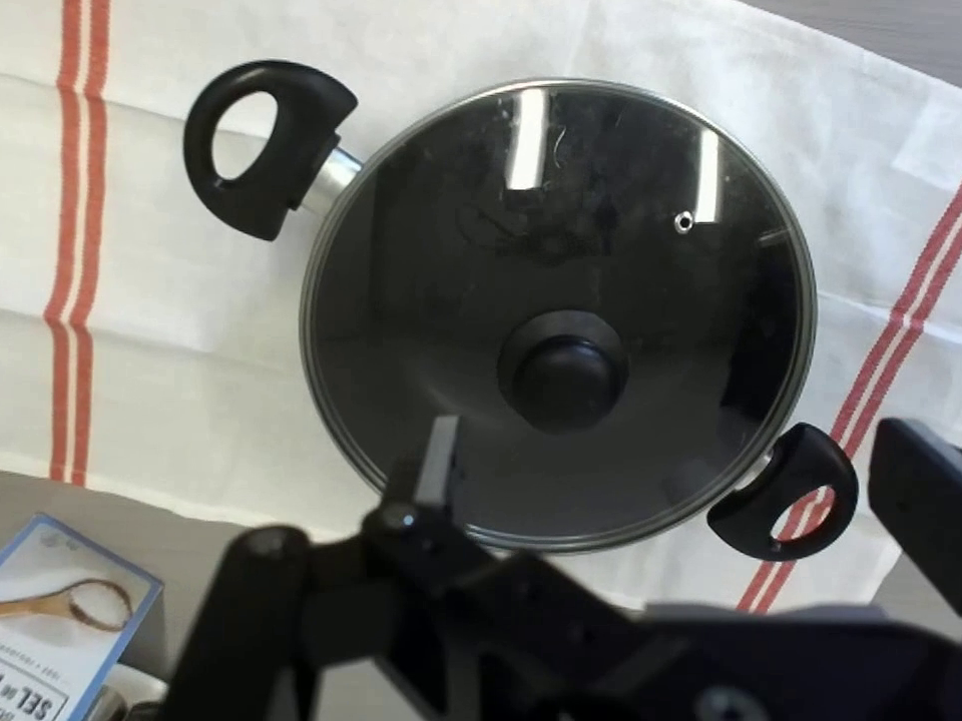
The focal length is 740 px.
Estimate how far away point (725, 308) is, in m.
0.341
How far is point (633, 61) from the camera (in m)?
0.407
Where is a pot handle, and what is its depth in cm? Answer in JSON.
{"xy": [788, 496], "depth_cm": 40.2}
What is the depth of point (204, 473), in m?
0.523
